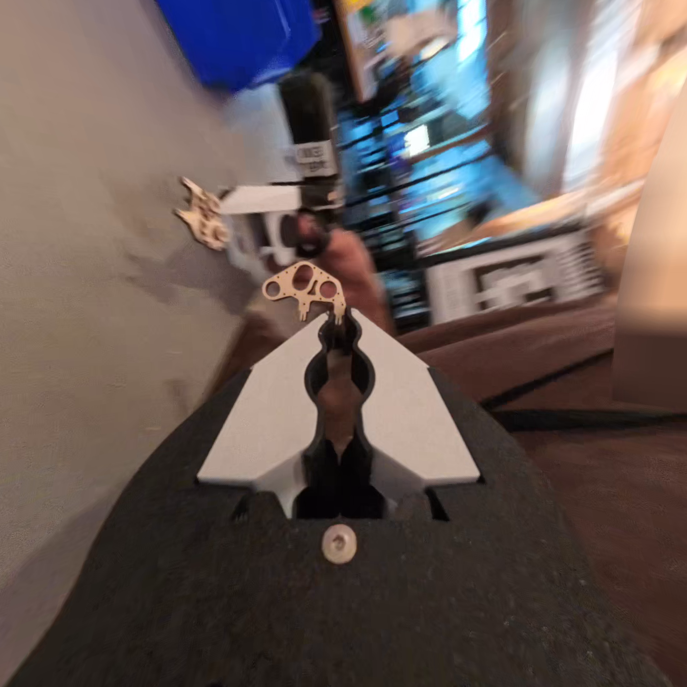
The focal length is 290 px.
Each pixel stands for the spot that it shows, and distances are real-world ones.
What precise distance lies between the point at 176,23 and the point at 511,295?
582 mm

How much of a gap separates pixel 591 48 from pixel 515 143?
114.5 cm

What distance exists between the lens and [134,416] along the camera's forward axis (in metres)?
0.16

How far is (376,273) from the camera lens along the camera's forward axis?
126.70 inches

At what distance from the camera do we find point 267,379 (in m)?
0.09

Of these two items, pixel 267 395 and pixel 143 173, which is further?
pixel 143 173

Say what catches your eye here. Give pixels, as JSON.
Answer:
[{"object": "flat pale wooden plate", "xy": [303, 287]}]

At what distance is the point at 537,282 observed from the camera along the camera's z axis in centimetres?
53.5

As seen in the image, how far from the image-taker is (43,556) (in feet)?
0.39

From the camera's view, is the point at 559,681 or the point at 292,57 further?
the point at 292,57

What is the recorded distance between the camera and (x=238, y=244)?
0.952 ft

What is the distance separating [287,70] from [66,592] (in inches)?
21.08

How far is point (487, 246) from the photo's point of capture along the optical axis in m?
0.58

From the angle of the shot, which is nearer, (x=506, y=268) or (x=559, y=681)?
(x=559, y=681)

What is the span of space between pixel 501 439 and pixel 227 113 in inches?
15.89

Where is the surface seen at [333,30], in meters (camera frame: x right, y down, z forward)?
(-0.055, -1.697, 1.565)

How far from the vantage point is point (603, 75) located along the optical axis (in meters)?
2.61

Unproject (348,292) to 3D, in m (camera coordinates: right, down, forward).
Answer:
(0.006, -0.060, 0.336)
